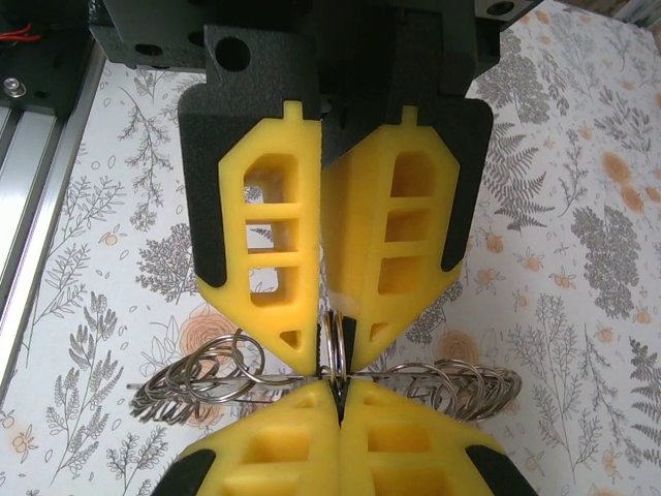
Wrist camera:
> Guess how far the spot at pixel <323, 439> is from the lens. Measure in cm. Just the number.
6.5
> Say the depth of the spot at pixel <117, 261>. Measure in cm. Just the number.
28.2
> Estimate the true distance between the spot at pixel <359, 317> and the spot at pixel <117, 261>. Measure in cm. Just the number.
24.4
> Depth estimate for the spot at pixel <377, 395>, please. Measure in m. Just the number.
0.081
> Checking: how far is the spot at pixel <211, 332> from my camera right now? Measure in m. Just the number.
0.282
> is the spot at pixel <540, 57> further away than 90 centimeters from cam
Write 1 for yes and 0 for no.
0
